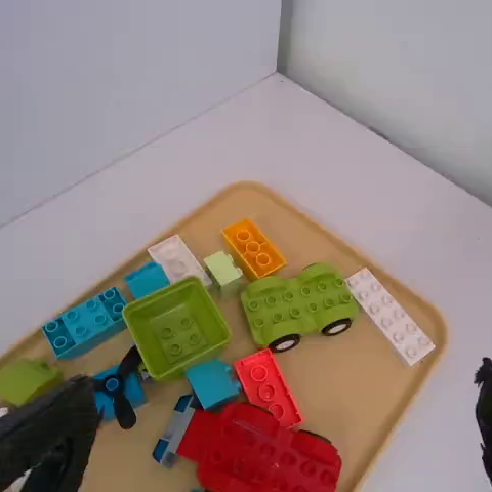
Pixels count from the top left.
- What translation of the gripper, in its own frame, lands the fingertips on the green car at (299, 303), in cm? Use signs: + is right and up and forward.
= (1.2, -12.2, 22.2)
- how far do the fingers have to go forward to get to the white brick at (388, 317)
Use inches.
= 9.0
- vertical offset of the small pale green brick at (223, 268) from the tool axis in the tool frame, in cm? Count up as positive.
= -9.5
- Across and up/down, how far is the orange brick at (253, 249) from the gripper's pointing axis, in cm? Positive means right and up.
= (-3.1, -9.4)
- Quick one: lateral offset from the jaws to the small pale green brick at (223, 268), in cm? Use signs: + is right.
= -5.4
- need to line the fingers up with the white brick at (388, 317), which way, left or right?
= right
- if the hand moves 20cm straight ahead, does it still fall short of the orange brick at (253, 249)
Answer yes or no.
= Yes.
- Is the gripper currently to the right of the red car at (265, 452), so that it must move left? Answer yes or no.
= Yes.
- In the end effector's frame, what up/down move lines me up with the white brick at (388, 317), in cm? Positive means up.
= -14.2
